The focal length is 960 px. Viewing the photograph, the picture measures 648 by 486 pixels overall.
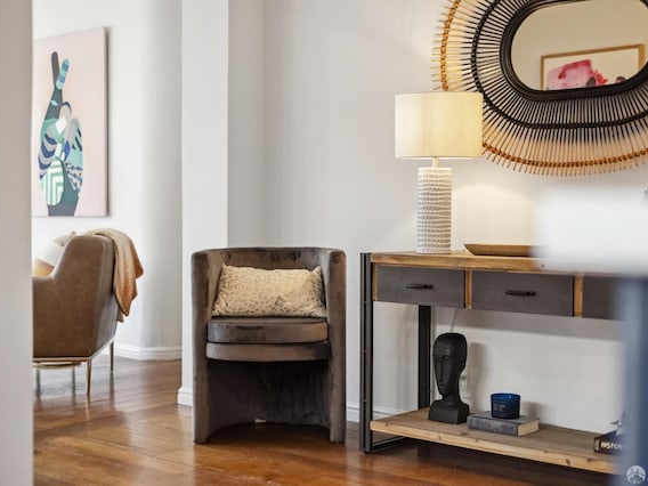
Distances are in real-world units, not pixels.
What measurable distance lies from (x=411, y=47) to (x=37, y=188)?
385 cm

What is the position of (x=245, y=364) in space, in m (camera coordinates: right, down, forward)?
(-0.33, 0.52, 4.10)

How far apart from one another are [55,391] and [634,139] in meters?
3.25

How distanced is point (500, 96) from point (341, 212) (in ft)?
3.17

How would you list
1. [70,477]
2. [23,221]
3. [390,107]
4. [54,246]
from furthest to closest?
1. [54,246]
2. [390,107]
3. [70,477]
4. [23,221]

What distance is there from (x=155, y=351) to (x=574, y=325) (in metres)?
3.45

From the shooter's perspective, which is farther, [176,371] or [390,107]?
[176,371]

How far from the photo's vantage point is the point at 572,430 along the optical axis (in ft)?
11.4

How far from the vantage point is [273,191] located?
4.63 m

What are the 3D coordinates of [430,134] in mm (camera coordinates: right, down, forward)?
(381, -389, 3432)

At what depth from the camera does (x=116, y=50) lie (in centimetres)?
651

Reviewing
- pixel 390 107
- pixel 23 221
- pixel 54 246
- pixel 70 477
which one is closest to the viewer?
pixel 23 221

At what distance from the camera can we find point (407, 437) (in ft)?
12.7

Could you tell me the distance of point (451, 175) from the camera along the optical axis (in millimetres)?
3591

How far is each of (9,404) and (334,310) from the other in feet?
4.52

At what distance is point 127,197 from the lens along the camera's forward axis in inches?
256

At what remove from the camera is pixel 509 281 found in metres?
3.20

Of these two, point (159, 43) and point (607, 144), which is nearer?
point (607, 144)

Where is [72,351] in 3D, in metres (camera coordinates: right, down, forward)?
(-1.28, 0.55, 4.91)

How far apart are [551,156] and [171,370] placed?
311 centimetres

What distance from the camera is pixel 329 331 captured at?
12.4ft

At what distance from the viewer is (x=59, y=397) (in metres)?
4.92

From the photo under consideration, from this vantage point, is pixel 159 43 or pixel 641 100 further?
pixel 159 43
